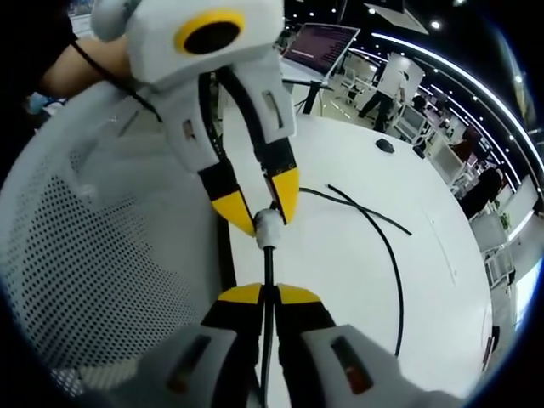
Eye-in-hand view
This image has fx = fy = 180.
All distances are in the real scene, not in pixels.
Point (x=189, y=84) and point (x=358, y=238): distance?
32.4 centimetres
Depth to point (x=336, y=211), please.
32.3 centimetres
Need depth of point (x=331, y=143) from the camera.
48.7 centimetres
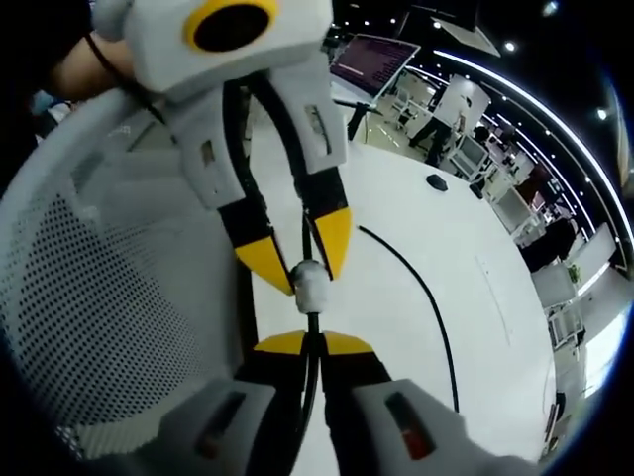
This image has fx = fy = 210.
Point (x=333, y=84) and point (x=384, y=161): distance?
30.8 centimetres
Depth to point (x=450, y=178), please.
77.9 centimetres
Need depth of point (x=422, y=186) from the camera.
57.9 centimetres
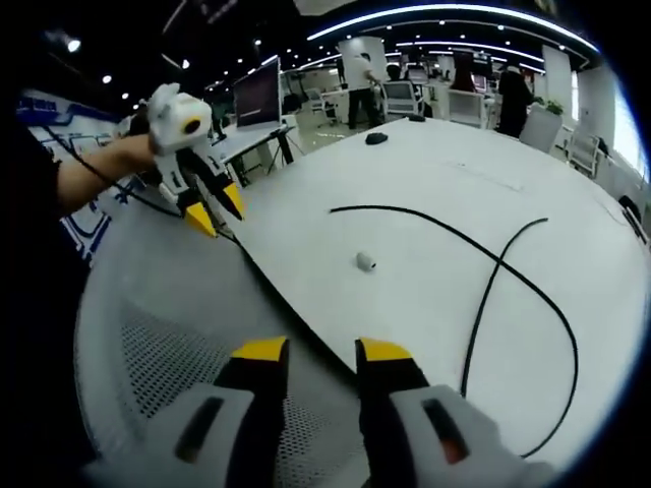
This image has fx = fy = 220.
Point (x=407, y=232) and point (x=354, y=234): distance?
9.4 centimetres
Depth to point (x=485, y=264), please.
26.6 centimetres
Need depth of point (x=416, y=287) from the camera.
27.5 centimetres
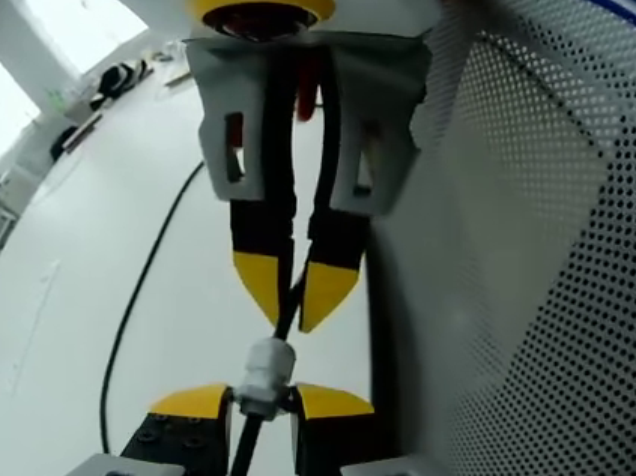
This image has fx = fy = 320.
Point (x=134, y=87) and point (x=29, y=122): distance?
221.8 centimetres
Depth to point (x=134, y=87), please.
111.4 centimetres
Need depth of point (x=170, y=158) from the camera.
52.8 centimetres
